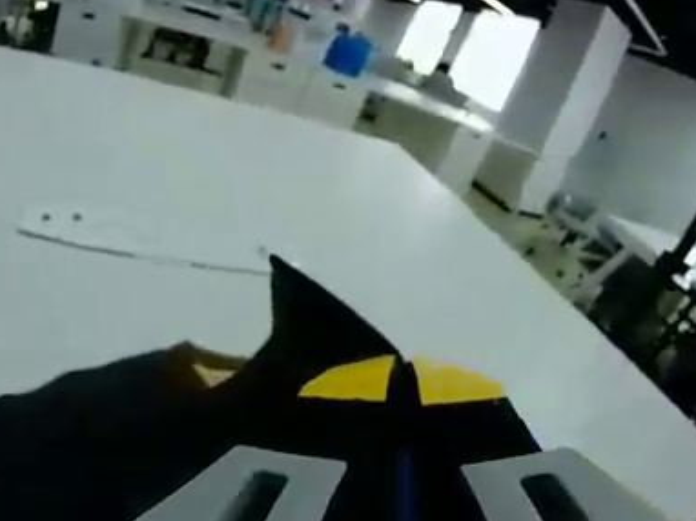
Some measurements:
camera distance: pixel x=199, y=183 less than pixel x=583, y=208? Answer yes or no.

yes

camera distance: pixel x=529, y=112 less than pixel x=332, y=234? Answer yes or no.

no

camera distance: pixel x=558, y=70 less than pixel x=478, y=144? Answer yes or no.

no

